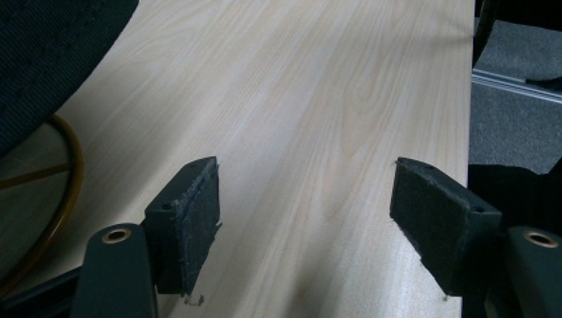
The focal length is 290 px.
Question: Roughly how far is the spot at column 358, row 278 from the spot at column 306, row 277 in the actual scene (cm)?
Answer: 2.4 cm

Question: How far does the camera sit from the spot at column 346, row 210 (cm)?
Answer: 15.6 cm

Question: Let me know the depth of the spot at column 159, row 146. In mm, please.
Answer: 181 mm

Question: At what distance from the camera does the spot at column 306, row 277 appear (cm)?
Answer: 13.6 cm

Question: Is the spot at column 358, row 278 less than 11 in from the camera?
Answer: yes

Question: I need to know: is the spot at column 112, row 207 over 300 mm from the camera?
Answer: no

